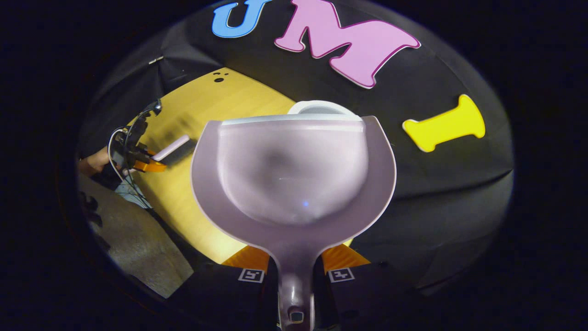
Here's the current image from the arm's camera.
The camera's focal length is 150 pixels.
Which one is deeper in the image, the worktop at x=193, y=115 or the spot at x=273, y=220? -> the worktop at x=193, y=115
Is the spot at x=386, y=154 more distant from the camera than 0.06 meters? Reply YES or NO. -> YES
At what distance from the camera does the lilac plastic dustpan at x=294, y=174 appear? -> 0.17 meters
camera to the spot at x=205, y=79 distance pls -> 0.58 meters
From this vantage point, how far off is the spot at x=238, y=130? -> 0.17 meters
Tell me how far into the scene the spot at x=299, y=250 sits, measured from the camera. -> 0.10 meters
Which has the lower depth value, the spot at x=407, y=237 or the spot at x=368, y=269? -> the spot at x=368, y=269
